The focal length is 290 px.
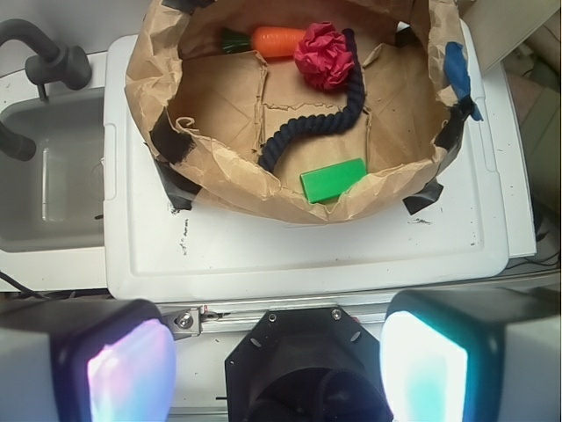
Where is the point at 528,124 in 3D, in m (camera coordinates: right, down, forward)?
(0.392, -0.136, 0.396)

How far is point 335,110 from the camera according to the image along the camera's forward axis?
0.293 metres

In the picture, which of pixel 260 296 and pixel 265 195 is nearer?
pixel 265 195

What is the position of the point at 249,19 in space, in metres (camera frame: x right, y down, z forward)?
(-0.018, -0.199, 0.286)

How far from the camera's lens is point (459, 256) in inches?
10.98

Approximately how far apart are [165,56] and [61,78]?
19.7 centimetres

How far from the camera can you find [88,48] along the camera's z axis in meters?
0.330

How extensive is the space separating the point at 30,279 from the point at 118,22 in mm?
305

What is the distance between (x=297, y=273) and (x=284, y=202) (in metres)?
0.137

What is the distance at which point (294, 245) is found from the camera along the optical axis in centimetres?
28.5

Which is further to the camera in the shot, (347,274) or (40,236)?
(40,236)

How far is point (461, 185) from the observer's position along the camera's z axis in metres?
0.286

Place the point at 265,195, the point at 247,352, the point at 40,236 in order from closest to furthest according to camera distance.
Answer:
the point at 265,195, the point at 247,352, the point at 40,236

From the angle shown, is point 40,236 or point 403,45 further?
point 40,236

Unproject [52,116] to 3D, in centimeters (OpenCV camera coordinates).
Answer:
(-27.8, -12.8, 35.3)

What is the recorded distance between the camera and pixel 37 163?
38.2 cm

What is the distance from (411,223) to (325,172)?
3.98 inches

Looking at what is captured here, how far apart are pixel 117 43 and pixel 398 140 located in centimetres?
33.0

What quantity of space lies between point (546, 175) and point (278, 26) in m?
0.448

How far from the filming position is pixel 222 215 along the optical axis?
0.291m

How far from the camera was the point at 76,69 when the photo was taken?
12.14 inches

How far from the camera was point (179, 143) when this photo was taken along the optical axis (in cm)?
17.2

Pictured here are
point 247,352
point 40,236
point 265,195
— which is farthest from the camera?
point 40,236
